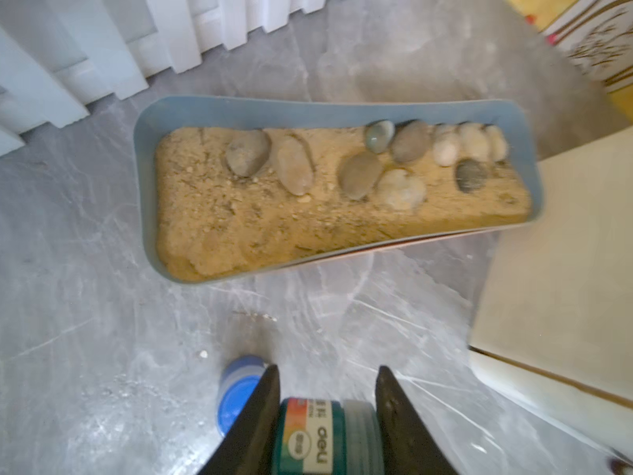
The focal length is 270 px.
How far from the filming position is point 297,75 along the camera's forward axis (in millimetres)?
204

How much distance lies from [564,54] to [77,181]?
1.683 ft

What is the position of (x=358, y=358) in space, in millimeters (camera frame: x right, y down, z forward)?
(30, 81, 192)

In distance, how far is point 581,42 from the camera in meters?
0.300

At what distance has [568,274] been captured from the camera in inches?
6.70

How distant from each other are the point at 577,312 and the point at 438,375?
9.9 centimetres

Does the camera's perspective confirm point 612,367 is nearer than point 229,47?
Yes

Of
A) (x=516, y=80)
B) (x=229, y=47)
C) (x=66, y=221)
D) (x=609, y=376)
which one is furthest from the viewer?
(x=516, y=80)

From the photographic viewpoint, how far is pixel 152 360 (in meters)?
0.162

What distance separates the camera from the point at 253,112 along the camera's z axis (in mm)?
153

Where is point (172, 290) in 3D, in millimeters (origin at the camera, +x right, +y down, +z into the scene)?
(-89, 31, 168)

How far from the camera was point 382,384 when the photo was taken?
82 mm

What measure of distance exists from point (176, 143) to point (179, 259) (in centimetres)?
6.1

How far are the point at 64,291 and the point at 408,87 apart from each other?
282 millimetres

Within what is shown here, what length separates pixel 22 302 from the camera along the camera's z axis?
5.91 inches

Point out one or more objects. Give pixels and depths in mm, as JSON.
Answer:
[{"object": "dark green paint can", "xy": [324, 436], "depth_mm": 69}, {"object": "blue can", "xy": [237, 394], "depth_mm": 139}]

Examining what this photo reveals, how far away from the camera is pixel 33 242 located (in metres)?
0.154

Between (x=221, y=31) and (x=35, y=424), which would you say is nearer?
(x=35, y=424)
